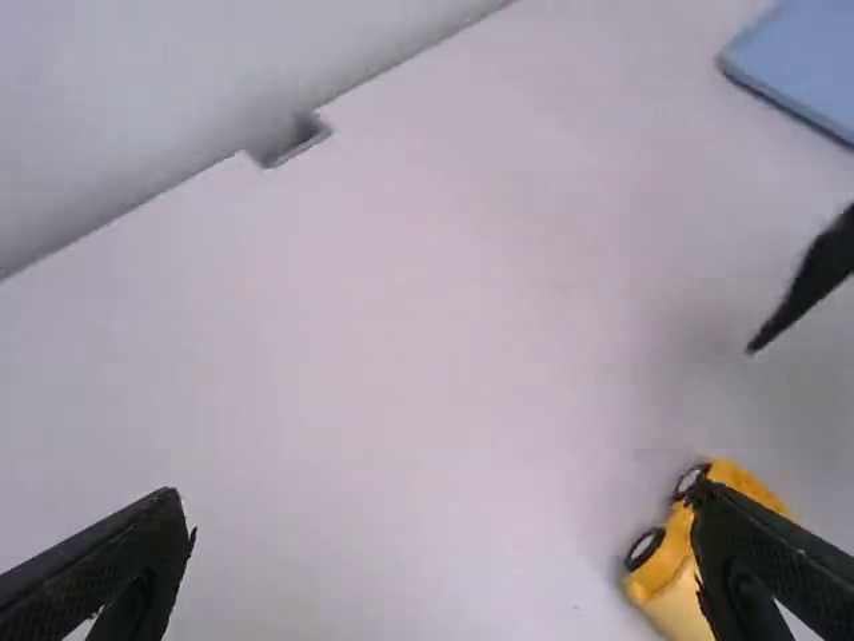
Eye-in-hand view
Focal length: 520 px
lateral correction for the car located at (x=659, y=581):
Right
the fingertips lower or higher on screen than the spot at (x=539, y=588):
Higher
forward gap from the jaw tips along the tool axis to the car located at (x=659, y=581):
101 millimetres
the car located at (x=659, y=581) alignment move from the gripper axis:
107 millimetres to the right and 149 millimetres down
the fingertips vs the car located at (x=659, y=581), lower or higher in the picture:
Higher
